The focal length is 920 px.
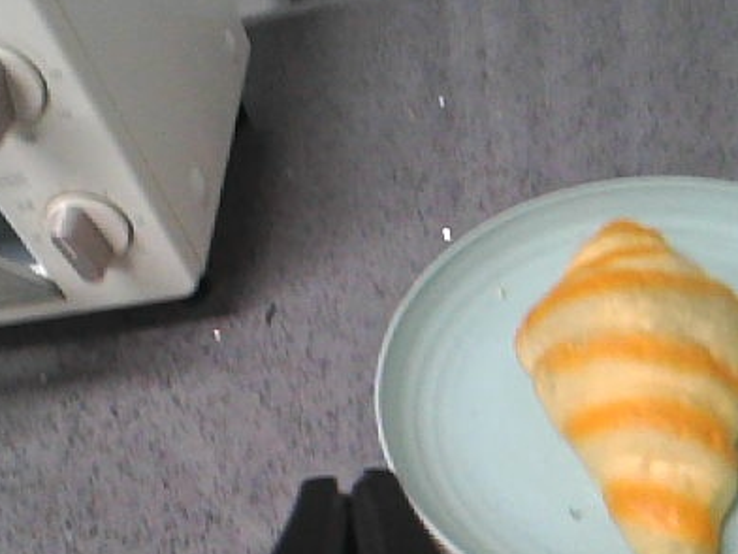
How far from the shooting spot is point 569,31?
546mm

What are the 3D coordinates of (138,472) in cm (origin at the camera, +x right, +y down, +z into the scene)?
(-9.9, 8.4, 39.5)

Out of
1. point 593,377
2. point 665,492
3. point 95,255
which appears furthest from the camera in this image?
point 95,255

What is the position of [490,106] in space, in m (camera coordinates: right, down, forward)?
(0.067, -0.094, 0.514)

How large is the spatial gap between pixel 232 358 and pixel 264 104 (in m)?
0.205

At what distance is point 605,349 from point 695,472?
0.163 feet

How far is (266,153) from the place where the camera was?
537 mm

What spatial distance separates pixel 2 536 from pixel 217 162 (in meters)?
0.200

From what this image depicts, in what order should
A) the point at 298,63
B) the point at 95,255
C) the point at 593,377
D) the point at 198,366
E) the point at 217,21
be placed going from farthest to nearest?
the point at 298,63, the point at 217,21, the point at 198,366, the point at 95,255, the point at 593,377

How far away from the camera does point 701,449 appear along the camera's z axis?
11.91 inches

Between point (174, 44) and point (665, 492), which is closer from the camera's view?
point (665, 492)

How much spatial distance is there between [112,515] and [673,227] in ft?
0.878

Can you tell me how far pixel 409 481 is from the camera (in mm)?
332

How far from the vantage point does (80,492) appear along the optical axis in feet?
1.295

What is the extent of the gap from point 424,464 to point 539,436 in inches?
1.81

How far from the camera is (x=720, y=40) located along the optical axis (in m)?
0.503

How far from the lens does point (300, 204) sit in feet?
1.630

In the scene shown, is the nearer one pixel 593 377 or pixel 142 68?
pixel 593 377

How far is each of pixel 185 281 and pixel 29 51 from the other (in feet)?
0.414

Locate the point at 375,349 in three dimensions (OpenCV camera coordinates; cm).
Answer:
(0.3, 3.2, 41.1)

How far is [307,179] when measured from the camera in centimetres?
51.0

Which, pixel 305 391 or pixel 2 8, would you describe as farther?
pixel 305 391

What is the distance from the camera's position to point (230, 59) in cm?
51.7
